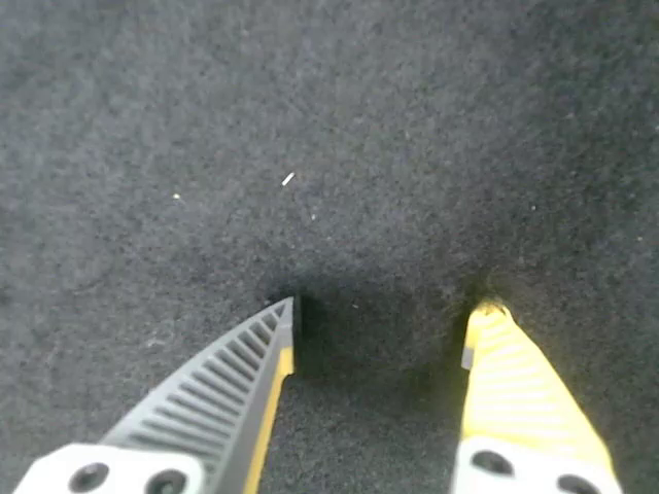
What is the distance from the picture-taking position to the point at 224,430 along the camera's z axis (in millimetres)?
78

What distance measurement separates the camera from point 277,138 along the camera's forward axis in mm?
91

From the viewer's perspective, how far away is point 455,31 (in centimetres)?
8.4

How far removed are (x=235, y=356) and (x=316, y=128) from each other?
0.156 ft

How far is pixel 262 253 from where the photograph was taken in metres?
0.102

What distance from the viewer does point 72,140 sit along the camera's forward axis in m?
0.091

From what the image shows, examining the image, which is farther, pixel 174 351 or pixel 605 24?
pixel 174 351

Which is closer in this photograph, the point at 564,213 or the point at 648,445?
the point at 564,213

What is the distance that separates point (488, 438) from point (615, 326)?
5.6cm

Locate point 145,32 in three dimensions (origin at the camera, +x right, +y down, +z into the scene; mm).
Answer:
(-31, -37, 83)

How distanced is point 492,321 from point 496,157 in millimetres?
35

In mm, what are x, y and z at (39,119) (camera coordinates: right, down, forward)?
(-53, -23, 90)

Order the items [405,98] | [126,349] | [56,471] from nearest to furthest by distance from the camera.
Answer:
[56,471], [405,98], [126,349]

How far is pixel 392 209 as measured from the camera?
0.320 ft

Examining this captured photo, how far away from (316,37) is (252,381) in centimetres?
6.5

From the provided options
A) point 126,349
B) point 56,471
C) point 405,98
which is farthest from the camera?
point 126,349

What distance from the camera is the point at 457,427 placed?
12.1 centimetres

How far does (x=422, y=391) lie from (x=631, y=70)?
82mm

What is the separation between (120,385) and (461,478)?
8.4cm

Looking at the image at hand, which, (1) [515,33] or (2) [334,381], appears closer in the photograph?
(1) [515,33]

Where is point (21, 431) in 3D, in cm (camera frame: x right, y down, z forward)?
(-7.7, 5.0, 12.2)

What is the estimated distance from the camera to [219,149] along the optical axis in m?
0.092

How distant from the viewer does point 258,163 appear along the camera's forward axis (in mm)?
93
